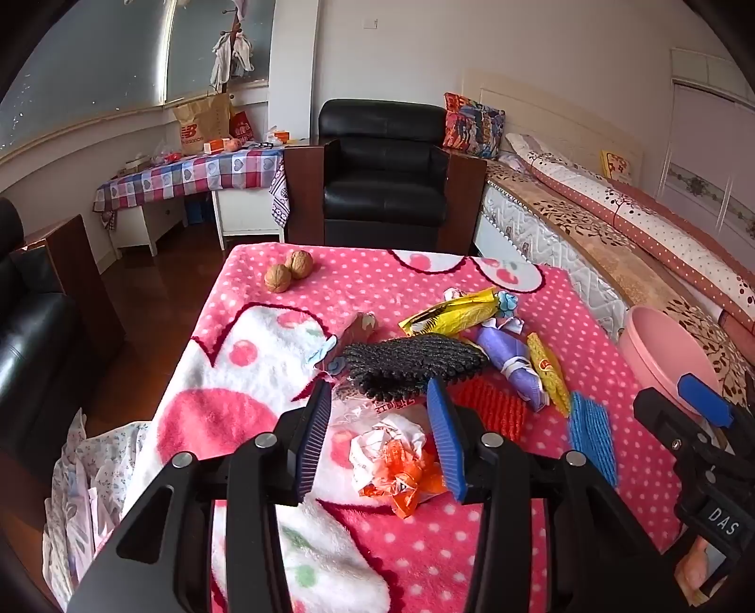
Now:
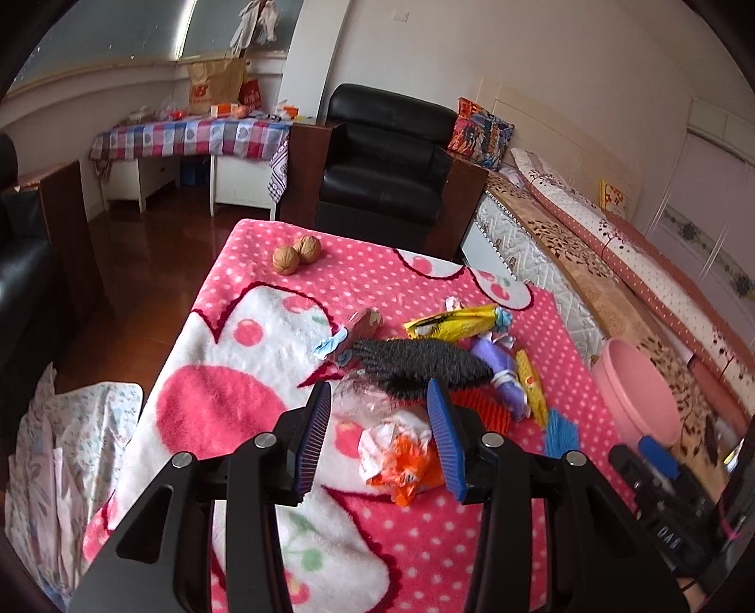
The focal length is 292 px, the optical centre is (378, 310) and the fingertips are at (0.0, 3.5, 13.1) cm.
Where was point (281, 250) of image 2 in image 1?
[272, 269]
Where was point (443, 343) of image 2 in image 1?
[437, 337]
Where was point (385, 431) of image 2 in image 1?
[374, 438]
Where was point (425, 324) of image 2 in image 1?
[420, 320]
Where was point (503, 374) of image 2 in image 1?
[513, 361]
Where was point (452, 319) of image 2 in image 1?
[448, 311]
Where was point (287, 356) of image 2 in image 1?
[281, 371]
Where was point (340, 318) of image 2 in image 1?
[335, 327]
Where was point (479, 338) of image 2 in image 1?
[483, 327]
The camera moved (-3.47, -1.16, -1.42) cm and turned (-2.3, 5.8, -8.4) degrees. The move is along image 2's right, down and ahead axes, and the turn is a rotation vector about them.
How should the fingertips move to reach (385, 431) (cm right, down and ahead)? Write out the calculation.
In image 1: (374, 438)
Lens distortion: small
With the camera's turn undone = (374, 438) rotated by (2.3, -5.8, 8.4) degrees = (327, 421)
Disparity in x = 327 - 385 = -58 px
Pixels from centre = 327 - 378 = -51 px
Depth = (focal length * move right - pixels from centre * move ahead) / disparity = (292 * (-3.47) - (-51) * (-1.42)) / (-58) = (-1013.24 - 72.42) / (-58) = -1085.66 / (-58) = 18.7 cm
Right of the camera ≈ 0.4 cm
Down from the camera ≈ 8.2 cm
Offset = (right, down, depth) - fingertips = (0.4, 8.2, 18.7) - (0.0, 3.5, 13.1) = (0.4, 4.7, 5.6) cm
If I closed now, would that point be between the fingertips? no
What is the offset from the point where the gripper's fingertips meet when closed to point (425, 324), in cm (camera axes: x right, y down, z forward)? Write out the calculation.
In image 1: (420, 320)
Lens distortion: small
With the camera's turn undone = (420, 320) rotated by (2.3, -5.8, 8.4) degrees = (389, 312)
Disparity in x = 389 - 425 = -36 px
Pixels from centre = 389 - 378 = 11 px
Depth = (focal length * move right - pixels from centre * move ahead) / disparity = (292 * (-3.47) - 11 * (-1.42)) / (-36) = (-1013.24 - (-15.62)) / (-36) = -997.62 / (-36) = 27.7 cm
Right of the camera = (x - centre x) * depth / focal length = (425 - 378) * 27.7 / 292 = 4.5 cm
Down from the camera = (y - centre y) * depth / focal length = (324 - 310) * 27.7 / 292 = 1.3 cm
Offset = (right, down, depth) - fingertips = (4.5, 1.3, 27.7) - (0.0, 3.5, 13.1) = (4.5, -2.2, 14.6) cm
If I closed now, would that point be between the fingertips? no
